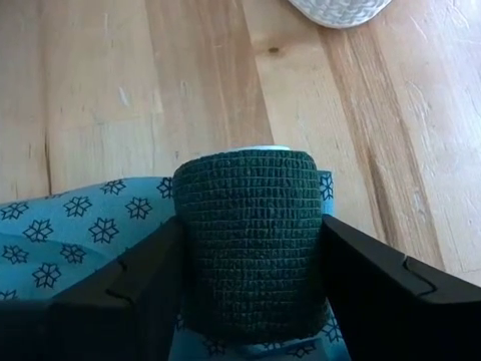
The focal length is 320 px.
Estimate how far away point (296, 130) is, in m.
0.139
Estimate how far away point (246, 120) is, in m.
0.139
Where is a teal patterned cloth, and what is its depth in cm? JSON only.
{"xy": [19, 252], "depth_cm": 11.7}
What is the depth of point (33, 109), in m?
0.136
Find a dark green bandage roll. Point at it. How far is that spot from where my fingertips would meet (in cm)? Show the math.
Where the fingertips would meet: pixel (256, 235), depth ≈ 10.9 cm
Dark green bandage roll: pixel (249, 241), depth ≈ 9.2 cm
Forward = object depth − fingertip depth = 9.2 − 10.9 = -1.7 cm
Right of the fingertips ≈ -0.4 cm
Down from the fingertips ≈ -0.1 cm
Total distance = √(forward² + right² + down²) = √((-1.7)² + (-0.4)² + (-0.1)²) = 1.7 cm
